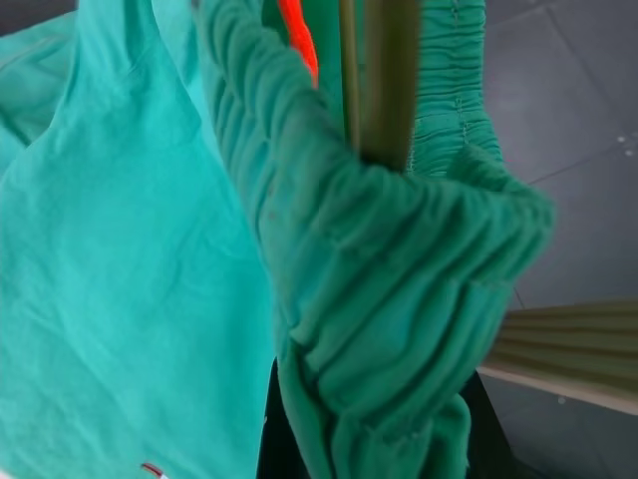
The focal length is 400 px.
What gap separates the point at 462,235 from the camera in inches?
2.40

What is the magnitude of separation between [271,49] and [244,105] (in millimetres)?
11

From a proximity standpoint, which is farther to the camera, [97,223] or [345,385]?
[97,223]

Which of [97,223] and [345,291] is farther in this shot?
[97,223]

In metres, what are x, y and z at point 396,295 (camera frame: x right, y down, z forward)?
(0.013, 0.009, 0.062)

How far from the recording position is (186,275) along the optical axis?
17.9cm

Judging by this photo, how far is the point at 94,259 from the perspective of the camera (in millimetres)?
184

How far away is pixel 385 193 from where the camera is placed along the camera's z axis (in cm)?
5.7

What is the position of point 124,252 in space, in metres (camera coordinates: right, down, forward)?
(-0.090, 0.007, 0.185)

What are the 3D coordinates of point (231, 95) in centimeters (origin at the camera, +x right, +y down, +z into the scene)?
(-1.5, -2.7, 7.3)

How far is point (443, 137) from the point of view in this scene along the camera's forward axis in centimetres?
13.6

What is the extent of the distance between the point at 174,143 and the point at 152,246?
5.0cm

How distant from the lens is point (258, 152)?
6.9cm

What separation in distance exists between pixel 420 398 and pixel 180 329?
139 millimetres

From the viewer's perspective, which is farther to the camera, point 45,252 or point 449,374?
point 45,252

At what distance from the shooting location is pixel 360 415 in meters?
0.063

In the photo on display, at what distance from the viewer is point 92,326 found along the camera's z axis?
19.0 cm

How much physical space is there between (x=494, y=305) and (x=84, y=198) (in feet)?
0.589

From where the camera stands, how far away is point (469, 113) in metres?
0.141

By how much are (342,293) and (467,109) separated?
108 millimetres

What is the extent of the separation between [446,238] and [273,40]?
0.043 meters
